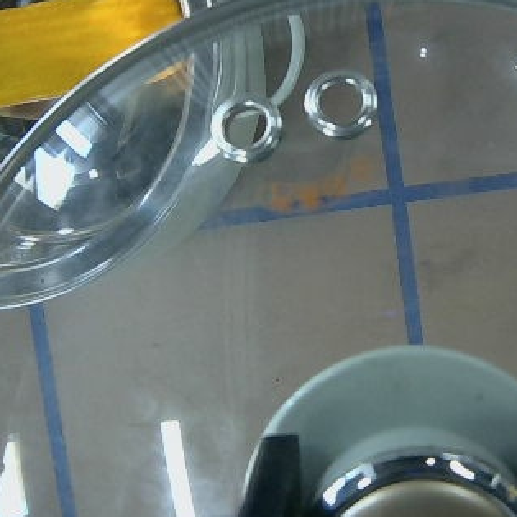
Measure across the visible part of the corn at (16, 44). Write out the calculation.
Physical span ≈ 4.8 cm
Opposite edges: (10, 9), (27, 101)
Span in pixels = sqrt((27 - 10)^2 + (101 - 9)^2) = 94 px
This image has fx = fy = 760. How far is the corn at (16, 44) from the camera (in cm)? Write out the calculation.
Depth = focal length * physical span / span in pixels = 760 * 4.8 / 94 = 38.8 cm
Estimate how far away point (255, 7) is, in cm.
18.8
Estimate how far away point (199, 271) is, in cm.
40.7
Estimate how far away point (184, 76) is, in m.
0.203
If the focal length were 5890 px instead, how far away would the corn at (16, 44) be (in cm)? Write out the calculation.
Depth = focal length * physical span / span in pixels = 5890 * 4.8 / 94 = 300.8 cm
